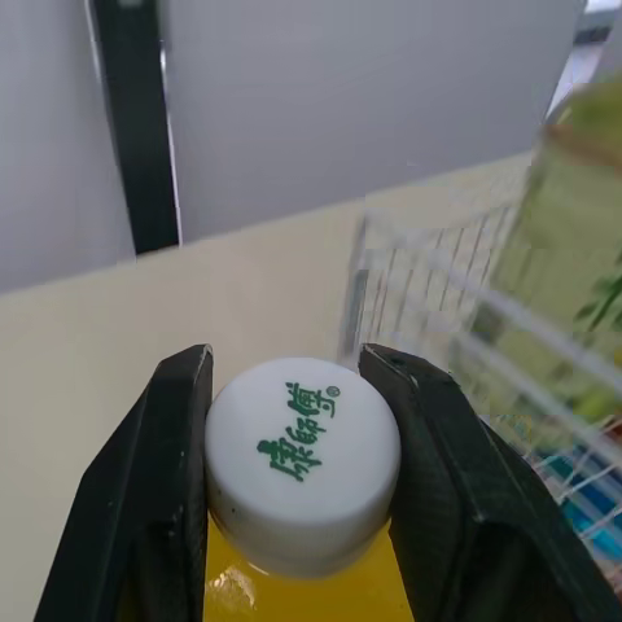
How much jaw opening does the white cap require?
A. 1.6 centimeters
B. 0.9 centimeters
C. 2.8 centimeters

C

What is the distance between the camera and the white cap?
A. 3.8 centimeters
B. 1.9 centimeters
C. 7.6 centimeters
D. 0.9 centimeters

C

